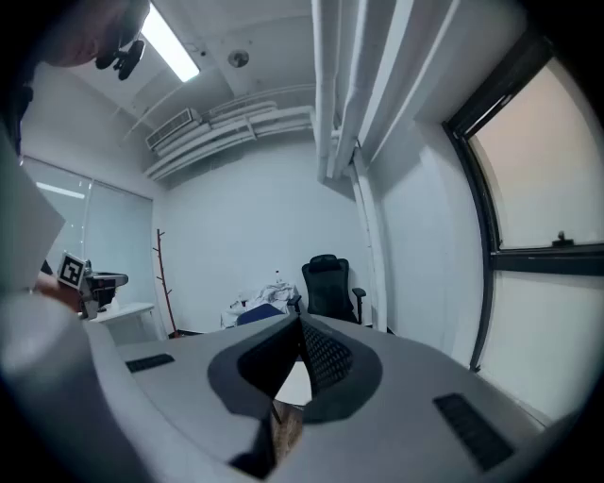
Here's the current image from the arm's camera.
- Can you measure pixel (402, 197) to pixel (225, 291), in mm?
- 2195mm
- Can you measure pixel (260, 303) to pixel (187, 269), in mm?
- 1540mm
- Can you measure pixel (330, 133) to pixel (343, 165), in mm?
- 484mm
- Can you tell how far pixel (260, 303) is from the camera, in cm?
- It's about 108.7cm away.
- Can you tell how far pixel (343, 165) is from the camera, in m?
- Depth: 1.372m.
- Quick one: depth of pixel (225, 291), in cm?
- Roughly 171.9cm from the viewpoint.
